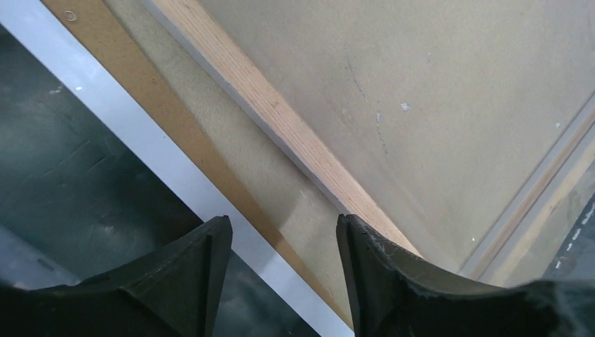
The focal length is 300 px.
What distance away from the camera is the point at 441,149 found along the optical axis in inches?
8.32

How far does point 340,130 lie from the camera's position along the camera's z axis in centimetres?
18.0

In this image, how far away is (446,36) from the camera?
0.652ft

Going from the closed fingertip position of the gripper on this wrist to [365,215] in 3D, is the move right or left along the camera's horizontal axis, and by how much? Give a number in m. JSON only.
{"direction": "right", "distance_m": 0.044}

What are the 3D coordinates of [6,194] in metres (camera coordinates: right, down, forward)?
(-0.121, 0.009, 0.123)

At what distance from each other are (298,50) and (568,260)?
12.94 inches

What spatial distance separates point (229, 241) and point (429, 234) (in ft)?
0.484

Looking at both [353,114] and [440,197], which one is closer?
[353,114]

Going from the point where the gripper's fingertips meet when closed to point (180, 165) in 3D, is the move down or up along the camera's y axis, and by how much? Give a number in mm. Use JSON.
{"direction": "up", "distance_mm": 28}

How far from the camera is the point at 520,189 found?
249 millimetres

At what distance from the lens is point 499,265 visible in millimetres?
228

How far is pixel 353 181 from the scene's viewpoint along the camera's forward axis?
0.167m

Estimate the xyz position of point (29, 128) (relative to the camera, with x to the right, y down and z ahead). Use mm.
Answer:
(-112, -18, 123)

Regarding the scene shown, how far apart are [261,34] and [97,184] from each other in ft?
0.349

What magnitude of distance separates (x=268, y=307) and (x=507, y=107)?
22.6 cm

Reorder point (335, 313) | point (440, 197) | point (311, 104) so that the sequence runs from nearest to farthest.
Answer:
point (311, 104) < point (335, 313) < point (440, 197)

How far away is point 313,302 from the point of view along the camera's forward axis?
0.609 ft

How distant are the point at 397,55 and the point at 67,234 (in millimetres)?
200

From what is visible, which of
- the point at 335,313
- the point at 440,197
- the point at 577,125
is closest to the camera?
the point at 335,313

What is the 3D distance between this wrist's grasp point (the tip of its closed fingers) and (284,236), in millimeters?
30

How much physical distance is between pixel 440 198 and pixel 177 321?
0.625 ft

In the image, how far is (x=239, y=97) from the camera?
0.142 metres

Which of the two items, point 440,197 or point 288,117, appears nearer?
point 288,117

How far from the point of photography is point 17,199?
124 mm

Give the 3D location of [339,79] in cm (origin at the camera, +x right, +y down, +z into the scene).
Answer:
(2.2, -5.3, 17.5)

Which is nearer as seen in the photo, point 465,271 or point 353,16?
point 353,16

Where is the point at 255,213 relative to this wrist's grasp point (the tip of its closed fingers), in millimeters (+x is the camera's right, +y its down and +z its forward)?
(-18, -2, 18)
